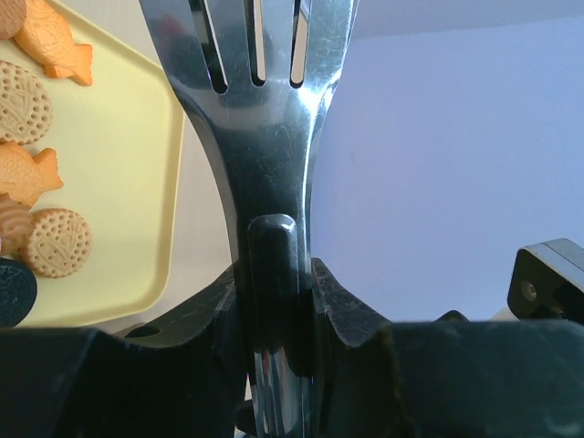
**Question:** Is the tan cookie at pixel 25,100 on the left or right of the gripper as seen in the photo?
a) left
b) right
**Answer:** a

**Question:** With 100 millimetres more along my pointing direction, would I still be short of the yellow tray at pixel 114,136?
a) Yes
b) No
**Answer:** a

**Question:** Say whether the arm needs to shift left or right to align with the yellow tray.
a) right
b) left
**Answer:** b

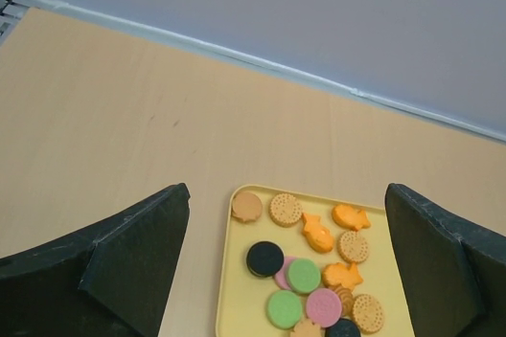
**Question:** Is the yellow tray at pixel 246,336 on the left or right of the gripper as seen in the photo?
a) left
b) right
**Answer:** a

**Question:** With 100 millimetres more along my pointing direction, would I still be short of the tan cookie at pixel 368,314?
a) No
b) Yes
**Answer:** a

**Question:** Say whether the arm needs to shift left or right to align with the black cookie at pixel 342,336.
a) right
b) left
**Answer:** a

